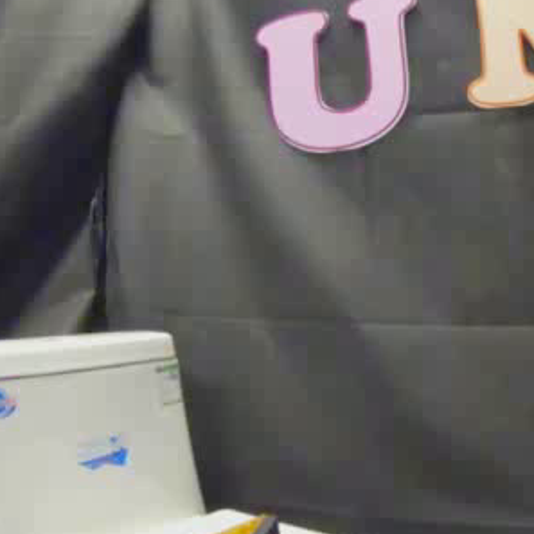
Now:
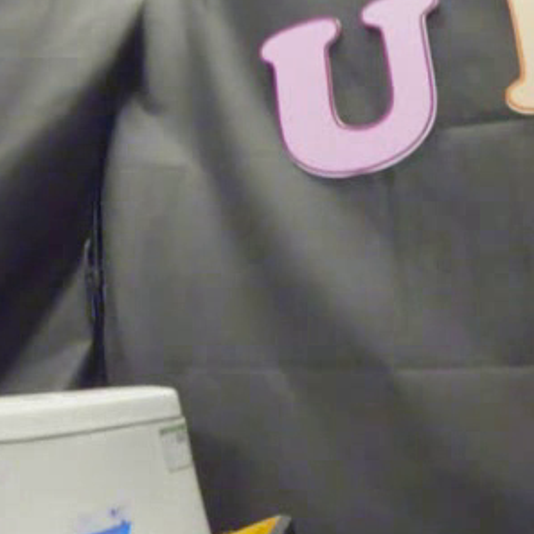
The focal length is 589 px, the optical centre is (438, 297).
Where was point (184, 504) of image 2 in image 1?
[173, 434]
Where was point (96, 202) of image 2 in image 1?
[103, 167]
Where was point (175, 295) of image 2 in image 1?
[171, 253]
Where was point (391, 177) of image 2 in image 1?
[366, 155]
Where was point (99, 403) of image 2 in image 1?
[104, 345]
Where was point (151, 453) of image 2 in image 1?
[148, 389]
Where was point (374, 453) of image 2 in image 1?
[339, 397]
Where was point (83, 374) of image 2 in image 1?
[87, 319]
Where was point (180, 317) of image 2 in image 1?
[175, 271]
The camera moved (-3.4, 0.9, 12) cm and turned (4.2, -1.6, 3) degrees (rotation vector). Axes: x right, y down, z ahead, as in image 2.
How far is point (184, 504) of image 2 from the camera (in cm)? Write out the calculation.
In image 1: (173, 434)
Lens distortion: too large to triangulate
Estimated depth ≈ 65.2 cm
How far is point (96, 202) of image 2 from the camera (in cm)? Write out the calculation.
In image 1: (103, 167)
Lens distortion: too large to triangulate
Estimated depth ≈ 88.0 cm
